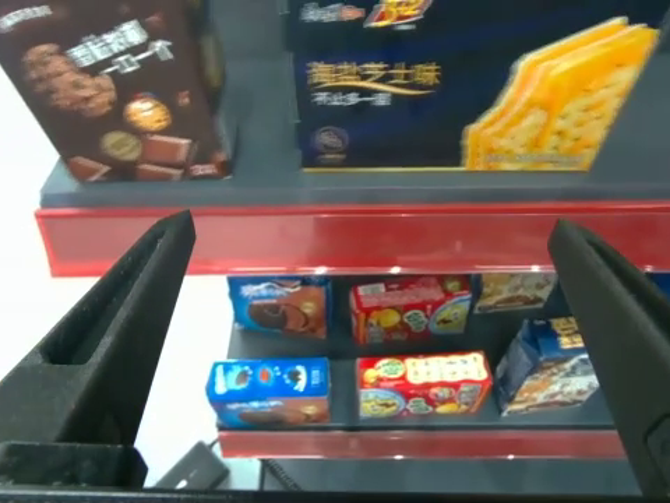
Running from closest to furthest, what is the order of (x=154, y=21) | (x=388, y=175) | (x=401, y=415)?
(x=154, y=21) < (x=388, y=175) < (x=401, y=415)

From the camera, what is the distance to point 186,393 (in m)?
1.039

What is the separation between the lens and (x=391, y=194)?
23.3cm

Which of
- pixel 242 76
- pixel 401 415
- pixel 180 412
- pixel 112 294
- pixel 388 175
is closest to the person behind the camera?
pixel 112 294

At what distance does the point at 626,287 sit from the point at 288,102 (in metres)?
0.227

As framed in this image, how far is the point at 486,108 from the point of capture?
0.214 metres

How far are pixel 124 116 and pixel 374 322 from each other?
0.408 m

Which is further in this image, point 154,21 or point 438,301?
point 438,301

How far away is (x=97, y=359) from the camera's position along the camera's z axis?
0.080 m

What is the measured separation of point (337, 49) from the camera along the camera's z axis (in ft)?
0.638

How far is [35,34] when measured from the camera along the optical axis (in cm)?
18.0

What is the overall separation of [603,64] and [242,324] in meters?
0.504

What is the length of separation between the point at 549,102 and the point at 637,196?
0.072 m

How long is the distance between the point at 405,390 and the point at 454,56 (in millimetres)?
372

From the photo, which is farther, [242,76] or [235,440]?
[235,440]

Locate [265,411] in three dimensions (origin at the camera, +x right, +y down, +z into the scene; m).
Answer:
(-0.075, 0.175, 0.497)

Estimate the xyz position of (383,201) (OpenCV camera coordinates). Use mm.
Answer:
(25, -25, 235)

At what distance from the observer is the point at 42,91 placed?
0.200m

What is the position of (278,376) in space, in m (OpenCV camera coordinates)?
(-0.060, 0.134, 0.488)

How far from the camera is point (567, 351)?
1.417ft

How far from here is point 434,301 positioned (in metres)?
0.545

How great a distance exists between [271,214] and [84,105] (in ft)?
0.319

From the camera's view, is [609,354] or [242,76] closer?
[609,354]
